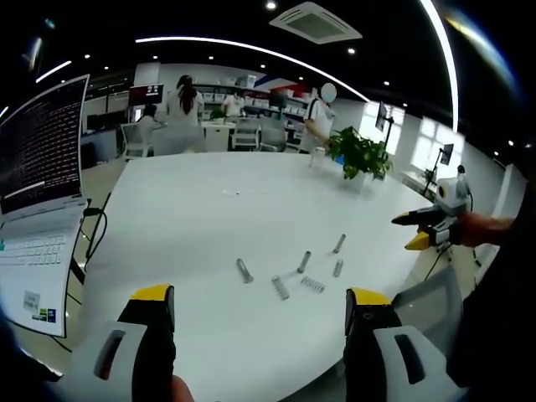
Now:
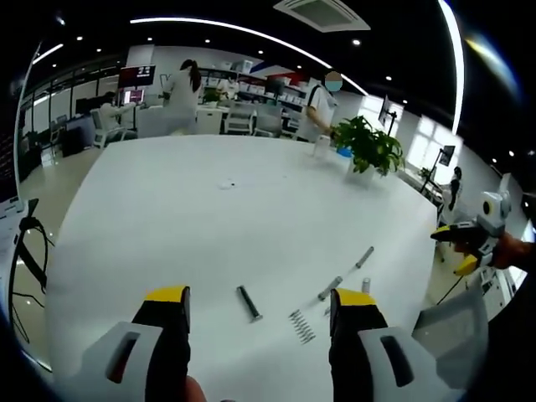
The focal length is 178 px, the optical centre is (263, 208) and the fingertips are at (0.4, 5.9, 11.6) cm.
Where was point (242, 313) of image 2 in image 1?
[239, 278]
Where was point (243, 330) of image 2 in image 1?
[239, 291]
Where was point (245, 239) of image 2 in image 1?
[245, 233]
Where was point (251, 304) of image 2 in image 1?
[245, 272]
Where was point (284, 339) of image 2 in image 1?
[269, 297]
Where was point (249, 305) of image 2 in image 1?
[243, 273]
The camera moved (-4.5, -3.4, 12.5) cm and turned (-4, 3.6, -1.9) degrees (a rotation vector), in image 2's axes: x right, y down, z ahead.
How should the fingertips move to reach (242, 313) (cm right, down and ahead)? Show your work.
Match in image 1: (239, 278)
Lens distortion: too large to triangulate
Depth ≈ 21.7 cm
Right of the camera ≈ -3.0 cm
Down from the camera ≈ 14.7 cm
From the fingertips = (right, down, depth) − fingertips = (-3.0, 14.7, 21.7) − (0.4, 5.9, 11.6) = (-3.4, 8.8, 10.1) cm
Would the fingertips close on that exact spot? no
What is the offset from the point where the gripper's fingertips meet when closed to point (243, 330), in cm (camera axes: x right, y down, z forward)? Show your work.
Match in image 1: (239, 291)
Lens distortion: too large to triangulate
Depth ≈ 19.6 cm
Right of the camera ≈ -2.8 cm
Down from the camera ≈ 16.2 cm
From the fingertips = (right, down, depth) − fingertips = (-2.8, 16.2, 19.6) − (0.4, 5.9, 11.6) = (-3.2, 10.3, 8.0) cm
Would the fingertips close on that exact spot? no
